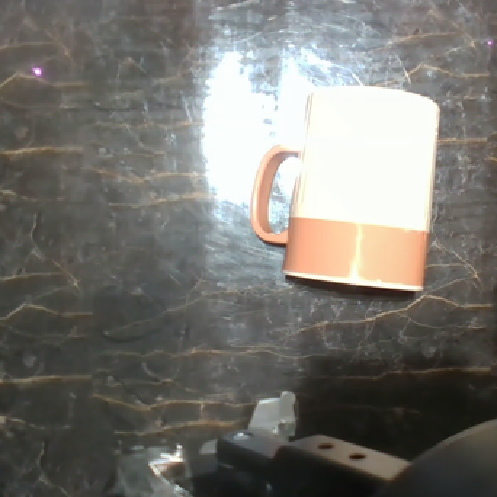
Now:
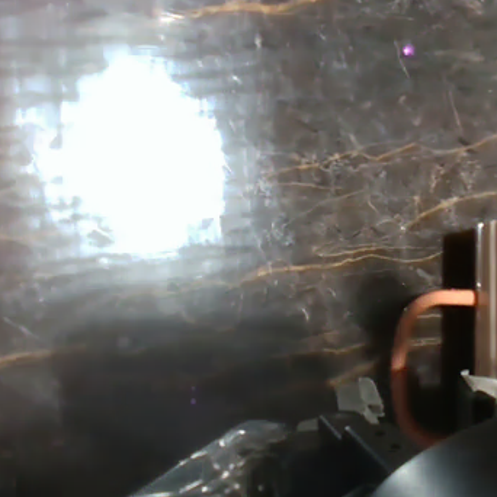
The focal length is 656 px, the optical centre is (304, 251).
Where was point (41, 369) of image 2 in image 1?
[55, 159]
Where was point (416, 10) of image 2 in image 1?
out of view
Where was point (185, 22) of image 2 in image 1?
out of view
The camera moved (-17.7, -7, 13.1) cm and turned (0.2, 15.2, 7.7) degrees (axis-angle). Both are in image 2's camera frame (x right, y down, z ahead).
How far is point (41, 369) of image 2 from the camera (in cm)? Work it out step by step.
Same point in image 1: (55, 159)
Lens distortion: small
Without the rotation = (55, 159) rotated by (-0.2, -15.2, -7.7) degrees = (-184, 200)
Shift in x = -184 - 41 = -225 px
Pixels from centre = -184 - 304 = -488 px
Depth = (focal length × move right - pixels from centre × move ahead) / shift = (656 × (-17.7) - (-488) × 13.1) / (-225) = (-11611.2 - (-6392.8)) / (-225) = -5218.4 / (-225) = 23.2 cm
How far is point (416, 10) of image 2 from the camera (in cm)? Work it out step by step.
Same point in image 1: out of view, so can't triangulate
Depth ≈ 27.0 cm
